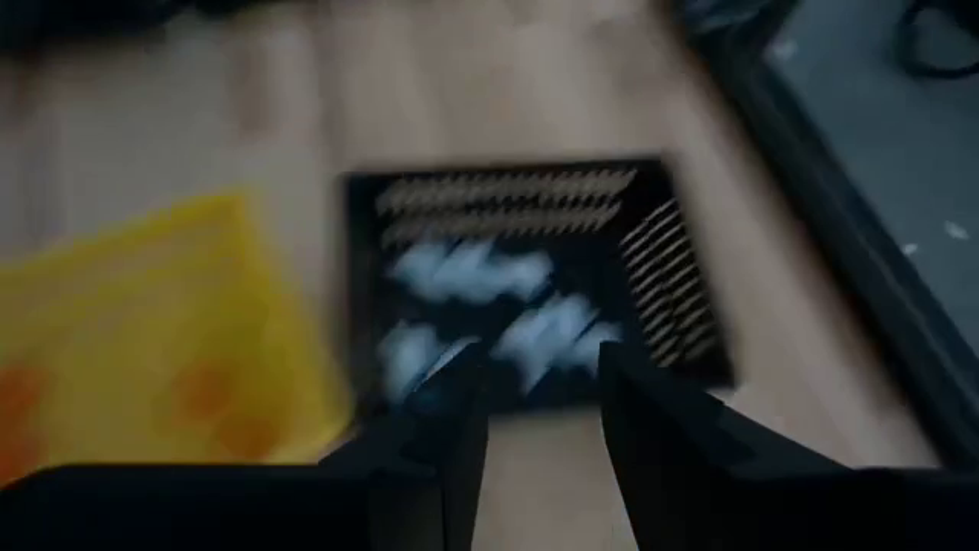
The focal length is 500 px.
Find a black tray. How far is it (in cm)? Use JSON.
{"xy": [589, 213], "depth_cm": 25.3}
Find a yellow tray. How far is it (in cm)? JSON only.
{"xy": [169, 366], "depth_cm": 22.2}
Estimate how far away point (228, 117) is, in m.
0.280
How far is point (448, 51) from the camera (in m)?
0.311
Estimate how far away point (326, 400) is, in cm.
17.1
